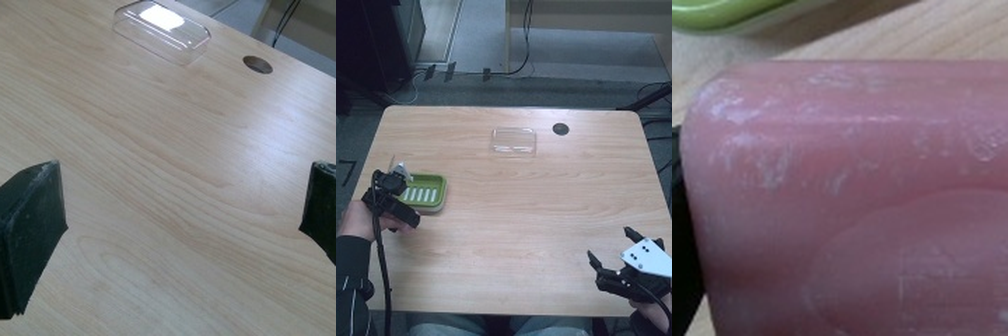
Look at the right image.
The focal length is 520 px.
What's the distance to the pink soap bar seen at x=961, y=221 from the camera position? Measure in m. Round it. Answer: Around 0.07 m
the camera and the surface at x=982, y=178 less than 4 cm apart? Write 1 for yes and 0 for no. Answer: 0
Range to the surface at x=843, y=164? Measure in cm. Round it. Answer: Around 7 cm
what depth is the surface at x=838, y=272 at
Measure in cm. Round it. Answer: Around 8 cm
